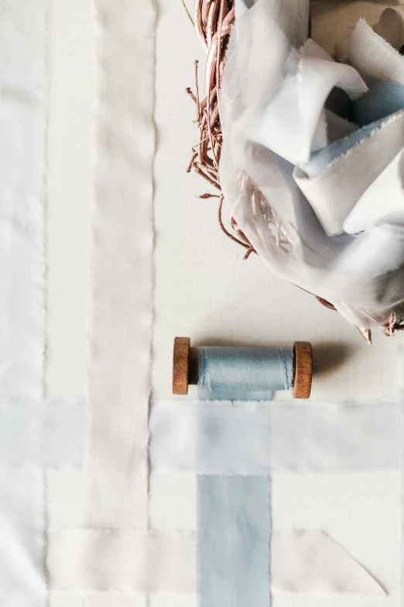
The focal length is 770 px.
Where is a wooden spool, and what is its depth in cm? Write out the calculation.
Position in the image: (191, 368)
Edge pixels: (172, 365), (312, 370)
Size in the image = √((312 − 172)² + (370 − 365)²) = 140 px
True size ≈ 7.6 cm
Distance = focal length × true size / size in the image = 770 × 7.6 / 140 = 41.8 cm
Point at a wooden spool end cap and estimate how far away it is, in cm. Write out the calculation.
Position in the image: (302, 369)
Edge pixels: (302, 398), (303, 341)
Size in the image = √((303 − 302)² + (398 − 341)²) = 57 px
True size ≈ 3.1 cm
Distance = focal length × true size / size in the image = 770 × 3.1 / 57 = 41.9 cm
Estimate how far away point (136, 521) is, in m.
0.464
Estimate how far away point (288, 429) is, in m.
0.456
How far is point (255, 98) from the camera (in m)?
0.333
